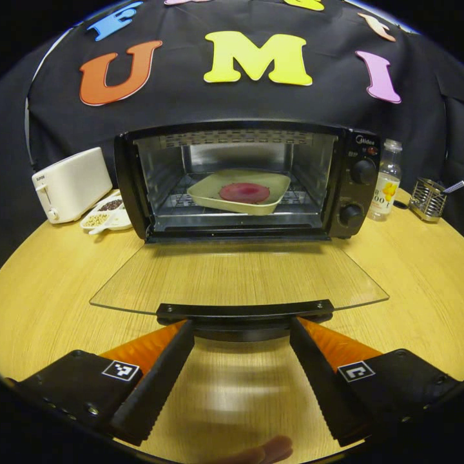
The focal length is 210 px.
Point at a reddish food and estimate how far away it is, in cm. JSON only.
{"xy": [243, 192], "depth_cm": 30.4}
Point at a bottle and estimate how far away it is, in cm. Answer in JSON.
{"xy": [390, 174], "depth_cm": 29.0}
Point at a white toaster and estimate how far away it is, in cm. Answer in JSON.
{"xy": [80, 178], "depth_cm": 34.7}
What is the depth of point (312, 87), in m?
0.434
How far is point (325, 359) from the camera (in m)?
0.080
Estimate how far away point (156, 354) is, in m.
0.087
